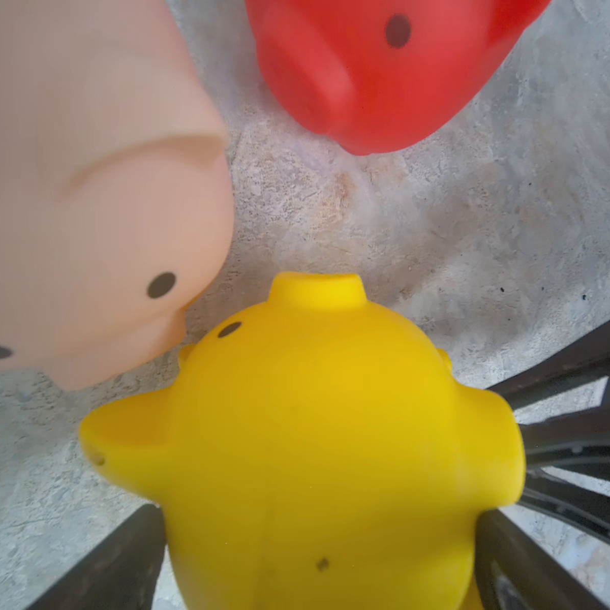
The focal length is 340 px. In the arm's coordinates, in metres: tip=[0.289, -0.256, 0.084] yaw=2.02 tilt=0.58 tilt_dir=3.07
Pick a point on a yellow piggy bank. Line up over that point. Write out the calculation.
Yellow piggy bank: at (359, 528)
Where the gripper would land: (316, 513)
Gap right in the picture ≈ 0.003 m
Gap up in the picture ≈ 0.006 m (measured in the arm's xy plane; from this camera angle, the point appears below the landing spot)
Picture right, in the arm's axes = (cos(yaw), sin(yaw)) = (cos(2.02), sin(2.02)) = (-0.434, 0.901)
Picture up, in the arm's axes = (-sin(yaw), cos(yaw)) = (-0.901, -0.434)
Move = gap right * picture right + gap up * picture up = 0.003 * (-0.434, 0.901) + 0.006 * (-0.901, -0.434) = (-0.007, 0.000) m
New position = tip + move = (0.289, -0.256) + (-0.007, 0.000) = (0.282, -0.256) m
Distance to move = sqrt((-0.007)^2 + 0.000^2) = 0.007 m
Lined up before moving (within 0.02 m)? 0.007 < 0.02, so yes
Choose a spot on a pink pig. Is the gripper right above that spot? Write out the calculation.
Pink pig: at (37, 189)
Where the gripper would land: (316, 513)
Gap right in the picture ≈ -0.059 m
Gap up in the picture ≈ 0.072 m
Picture right, in the arm's axes = (cos(yaw), sin(yaw)) = (cos(2.02), sin(2.02)) = (-0.434, 0.901)
Picture up, in the arm's axes = (-sin(yaw), cos(yaw)) = (-0.901, -0.434)
Move = gap right * picture right + gap up * picture up = -0.059 * (-0.434, 0.901) + 0.072 * (-0.901, -0.434) = (-0.039, -0.084) m
New position = tip + move = (0.289, -0.256) + (-0.039, -0.084) = (0.250, -0.340) m
Distance to move = sqrt((-0.039)^2 + (-0.084)^2) = 0.093 m
Lined up (within 0.02 m)? 0.093 >= 0.02, so no
